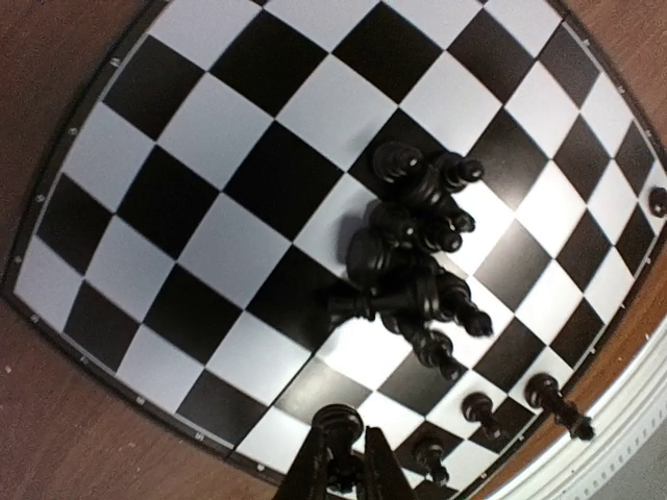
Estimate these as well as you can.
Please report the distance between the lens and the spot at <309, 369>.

0.137 metres

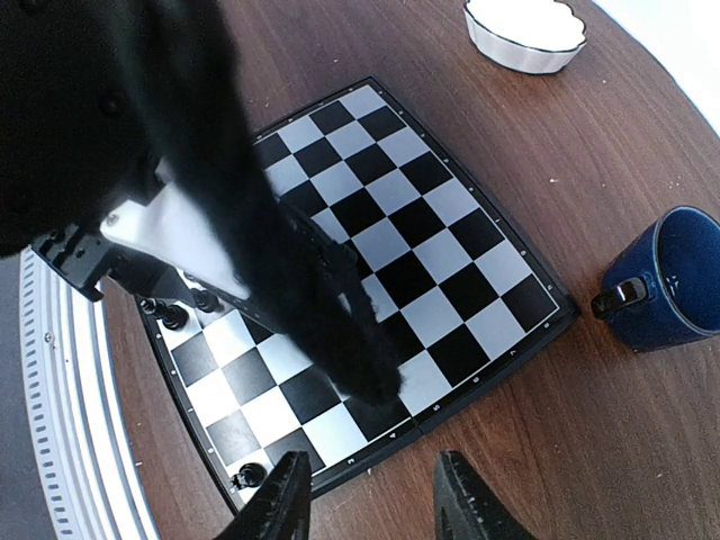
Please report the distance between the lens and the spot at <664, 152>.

0.306 metres

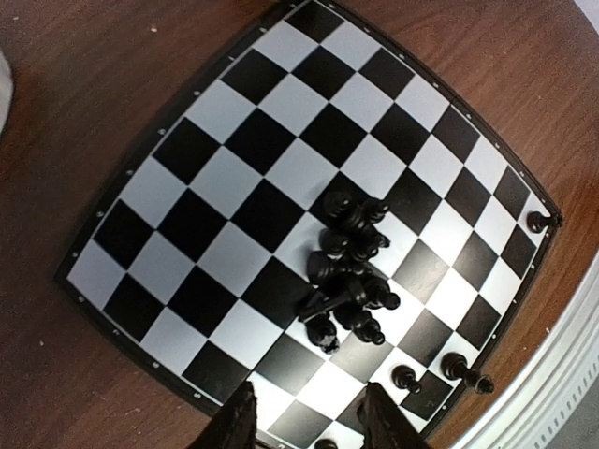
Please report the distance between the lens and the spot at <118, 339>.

0.164 metres

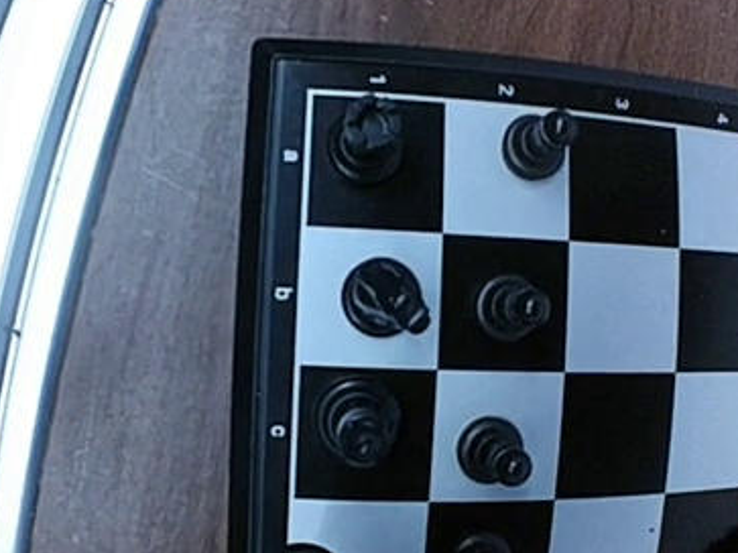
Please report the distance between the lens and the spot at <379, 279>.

0.146 metres

